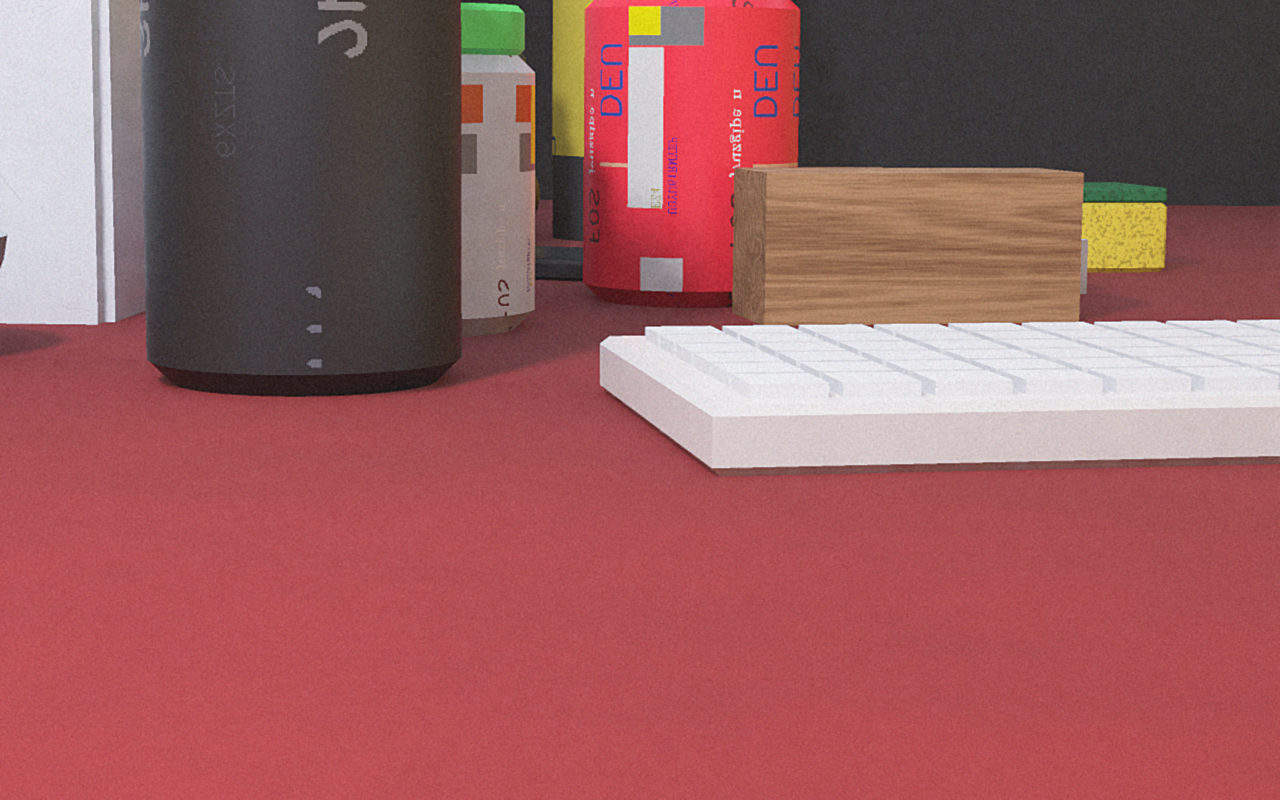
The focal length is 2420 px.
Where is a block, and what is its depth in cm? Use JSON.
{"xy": [906, 245], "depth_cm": 76.2}
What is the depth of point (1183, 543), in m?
0.404
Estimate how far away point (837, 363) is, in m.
0.511
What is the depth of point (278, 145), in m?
0.566
